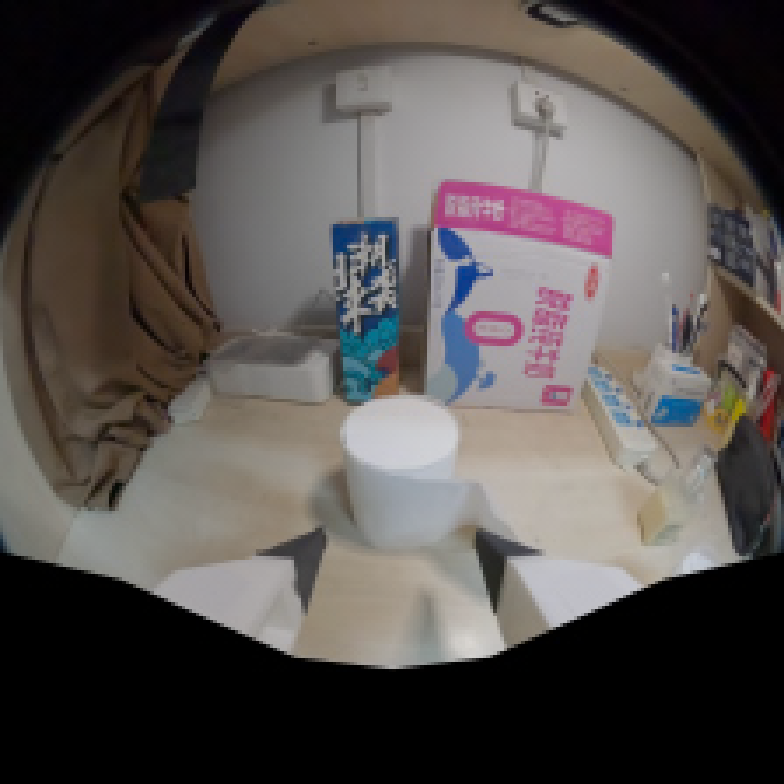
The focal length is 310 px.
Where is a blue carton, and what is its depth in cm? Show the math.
Position in the image: (365, 309)
Edges: (337, 311), (397, 311)
Span in pixels = 397 - 337 = 60 px
Actual span ≈ 6.8 cm
Distance from the camera = focal length × actual span / span in pixels = 310 × 6.8 / 60 = 35.1 cm
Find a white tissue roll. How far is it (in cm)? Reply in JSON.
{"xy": [400, 467], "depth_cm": 18.0}
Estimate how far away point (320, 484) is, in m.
0.297
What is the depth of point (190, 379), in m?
0.405
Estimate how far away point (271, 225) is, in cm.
45.2
